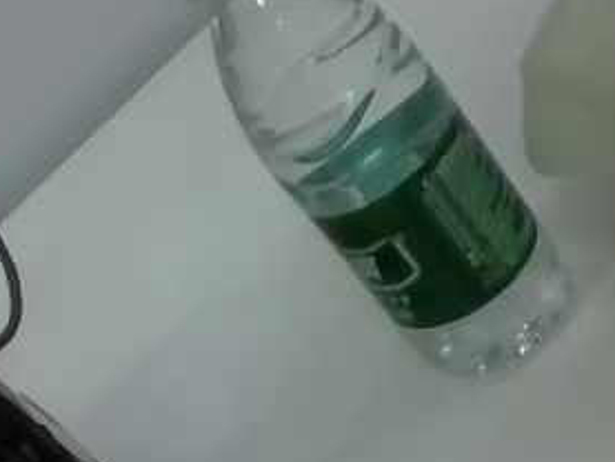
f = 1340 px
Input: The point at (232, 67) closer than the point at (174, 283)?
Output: yes
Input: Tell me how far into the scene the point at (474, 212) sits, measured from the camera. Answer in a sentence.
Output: From where the picture was taken, the point at (474, 212) is about 41.5cm away.
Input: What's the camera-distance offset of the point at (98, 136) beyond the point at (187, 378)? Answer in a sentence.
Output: The additional distance from the camera to the point at (98, 136), beyond the point at (187, 378), is 29.2cm.
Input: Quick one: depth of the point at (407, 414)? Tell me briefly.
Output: The point at (407, 414) appears at a camera distance of 45.7cm.
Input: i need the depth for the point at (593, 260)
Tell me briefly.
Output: The point at (593, 260) lies at roughly 45.8cm from the camera.
